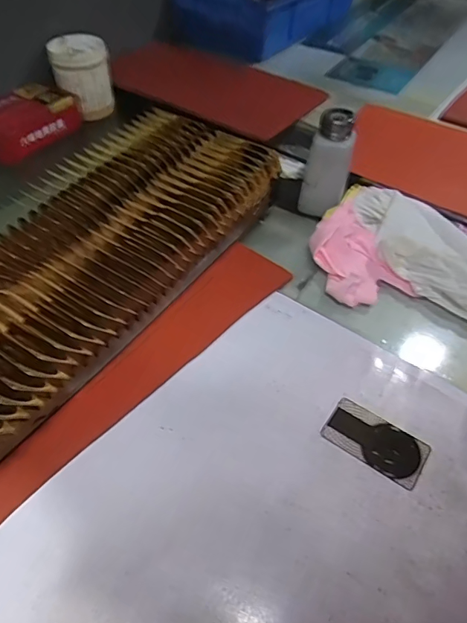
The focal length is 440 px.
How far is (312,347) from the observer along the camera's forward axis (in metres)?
0.459

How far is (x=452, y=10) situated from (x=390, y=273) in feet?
3.267

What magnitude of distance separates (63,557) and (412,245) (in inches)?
18.65

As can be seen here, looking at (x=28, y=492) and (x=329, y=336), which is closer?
(x=28, y=492)

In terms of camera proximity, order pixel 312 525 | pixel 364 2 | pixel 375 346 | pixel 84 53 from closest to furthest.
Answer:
pixel 312 525 < pixel 375 346 < pixel 84 53 < pixel 364 2

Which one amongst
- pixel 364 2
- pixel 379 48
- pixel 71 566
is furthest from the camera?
pixel 364 2

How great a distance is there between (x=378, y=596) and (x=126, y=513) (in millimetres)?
197

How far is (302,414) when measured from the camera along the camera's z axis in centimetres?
41.1

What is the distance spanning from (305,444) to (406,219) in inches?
12.98

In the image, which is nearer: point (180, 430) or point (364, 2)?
point (180, 430)

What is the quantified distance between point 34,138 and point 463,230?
2.124 ft

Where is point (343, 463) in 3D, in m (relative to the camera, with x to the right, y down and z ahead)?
(0.095, 0.133, 0.379)

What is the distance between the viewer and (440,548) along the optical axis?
336 millimetres

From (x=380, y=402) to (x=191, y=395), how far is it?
181 mm

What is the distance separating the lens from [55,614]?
294 millimetres

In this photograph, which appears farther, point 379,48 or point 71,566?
point 379,48

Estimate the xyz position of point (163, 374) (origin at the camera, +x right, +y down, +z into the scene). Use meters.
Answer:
(-0.073, 0.066, 0.446)

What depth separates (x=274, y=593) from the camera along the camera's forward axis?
0.310 m

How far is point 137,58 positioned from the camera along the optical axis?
2.710ft

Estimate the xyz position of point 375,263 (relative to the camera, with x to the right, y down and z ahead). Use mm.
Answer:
(171, -56, 539)

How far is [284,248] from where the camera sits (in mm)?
586

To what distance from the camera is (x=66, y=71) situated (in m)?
0.733

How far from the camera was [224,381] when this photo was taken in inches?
17.04
